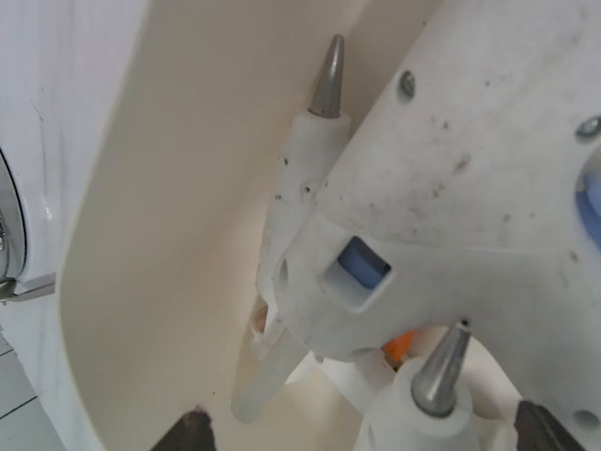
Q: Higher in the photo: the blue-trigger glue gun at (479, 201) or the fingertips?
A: the blue-trigger glue gun at (479, 201)
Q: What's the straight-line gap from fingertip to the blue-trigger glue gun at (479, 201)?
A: 5.7 centimetres
